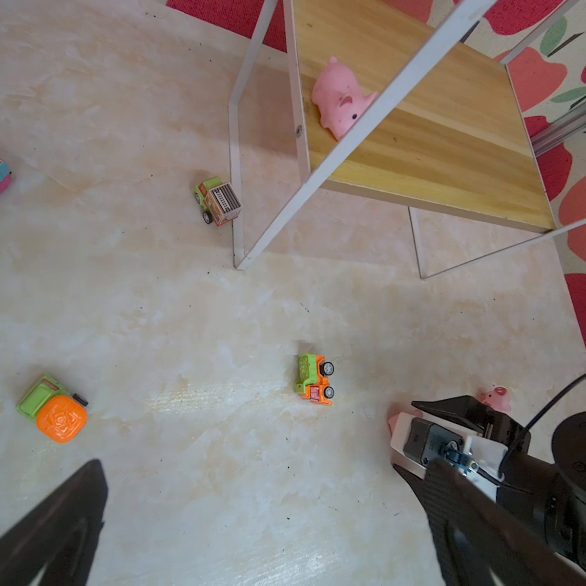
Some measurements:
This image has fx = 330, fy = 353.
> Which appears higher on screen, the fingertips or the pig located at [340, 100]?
The pig located at [340, 100].
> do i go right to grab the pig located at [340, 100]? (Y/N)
Y
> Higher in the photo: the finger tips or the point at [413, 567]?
The finger tips.
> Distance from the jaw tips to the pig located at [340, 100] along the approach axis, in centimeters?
Roughly 17.6 centimeters.
